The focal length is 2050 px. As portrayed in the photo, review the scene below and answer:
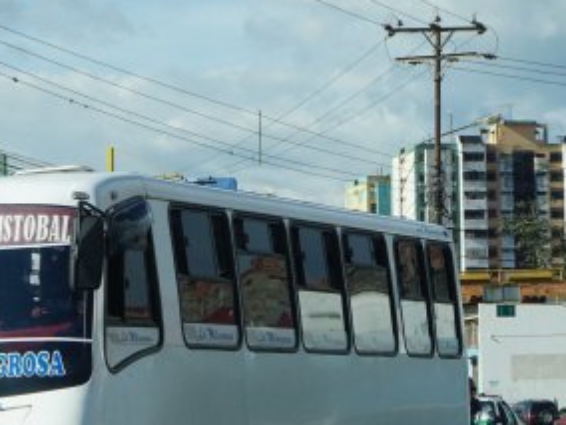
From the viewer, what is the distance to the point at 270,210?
1821cm

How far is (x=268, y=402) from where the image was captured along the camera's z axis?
57.7 feet

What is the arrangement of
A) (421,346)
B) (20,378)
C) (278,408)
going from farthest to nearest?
(421,346), (278,408), (20,378)

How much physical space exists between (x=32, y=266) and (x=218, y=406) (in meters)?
2.35

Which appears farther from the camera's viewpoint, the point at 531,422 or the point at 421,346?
the point at 531,422

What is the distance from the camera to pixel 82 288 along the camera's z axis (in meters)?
14.6

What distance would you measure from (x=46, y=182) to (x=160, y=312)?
53.8 inches

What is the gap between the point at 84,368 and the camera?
1467 centimetres

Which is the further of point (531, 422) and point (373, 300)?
point (531, 422)

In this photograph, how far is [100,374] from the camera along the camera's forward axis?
14.8 meters

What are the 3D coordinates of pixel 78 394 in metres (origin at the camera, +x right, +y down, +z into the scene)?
(-1.46, 1.30, 14.57)

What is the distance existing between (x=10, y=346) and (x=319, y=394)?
450 centimetres

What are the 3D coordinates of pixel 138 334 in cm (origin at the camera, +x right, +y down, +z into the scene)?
(-109, 92, 1545)

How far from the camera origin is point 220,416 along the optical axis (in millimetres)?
16626

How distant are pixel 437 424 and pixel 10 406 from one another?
25.0ft

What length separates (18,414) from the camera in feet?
47.8

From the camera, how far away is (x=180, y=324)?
16.2 meters

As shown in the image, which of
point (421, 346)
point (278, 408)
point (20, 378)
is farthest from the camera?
point (421, 346)

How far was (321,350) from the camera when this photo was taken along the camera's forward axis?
18.8 meters

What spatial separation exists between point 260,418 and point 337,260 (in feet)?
8.10

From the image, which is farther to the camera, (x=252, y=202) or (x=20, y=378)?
(x=252, y=202)

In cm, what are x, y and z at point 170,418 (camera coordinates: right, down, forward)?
(-87, 158, 1575)

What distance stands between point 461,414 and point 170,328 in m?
6.73
